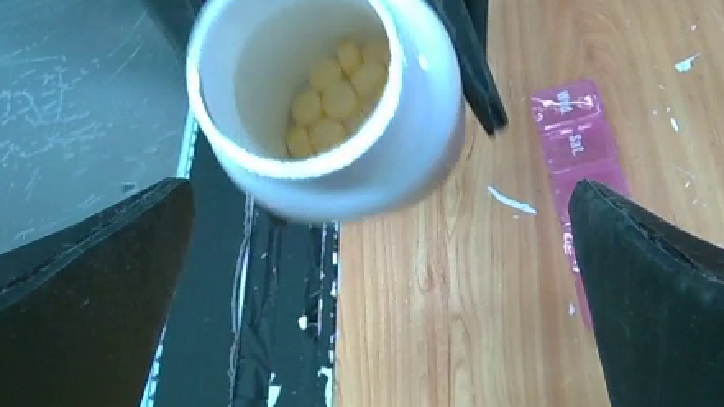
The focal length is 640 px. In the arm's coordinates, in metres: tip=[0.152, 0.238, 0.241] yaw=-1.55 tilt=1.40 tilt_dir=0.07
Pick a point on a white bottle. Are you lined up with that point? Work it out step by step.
White bottle: at (283, 10)
Going straight down, the gripper lands at: (509, 355)
Error right in the image: about -0.008 m
Error up in the image: about 0.025 m
Image right, in the arm's axes = (cos(yaw), sin(yaw)) = (cos(-1.55), sin(-1.55)) = (0.021, -1.000)
Image up, in the arm's axes = (-sin(yaw), cos(yaw)) = (1.000, 0.021)
Move = error right * image right + error up * image up = -0.008 * (0.021, -1.000) + 0.025 * (1.000, 0.021) = (0.025, 0.009) m
Target = tip + move = (0.152, 0.238) + (0.025, 0.009) = (0.177, 0.247) m
Length of the move = sqrt(0.025^2 + 0.009^2) = 0.027 m
Lined up (within 0.02 m)? 0.027 >= 0.02, so no
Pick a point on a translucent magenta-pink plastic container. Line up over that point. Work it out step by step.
Translucent magenta-pink plastic container: at (578, 141)
Going straight down, the gripper lands at: (509, 355)
Error right in the image: about 0.051 m
Error up in the image: about 0.110 m
Image right, in the arm's axes = (cos(yaw), sin(yaw)) = (cos(-1.55), sin(-1.55)) = (0.021, -1.000)
Image up, in the arm's axes = (-sin(yaw), cos(yaw)) = (1.000, 0.021)
Move = error right * image right + error up * image up = 0.051 * (0.021, -1.000) + 0.110 * (1.000, 0.021) = (0.111, -0.049) m
Target = tip + move = (0.152, 0.238) + (0.111, -0.049) = (0.263, 0.189) m
Length of the move = sqrt(0.111^2 + (-0.049)^2) = 0.121 m
Lined up before the move (within 0.02 m)? 0.121 >= 0.02, so no
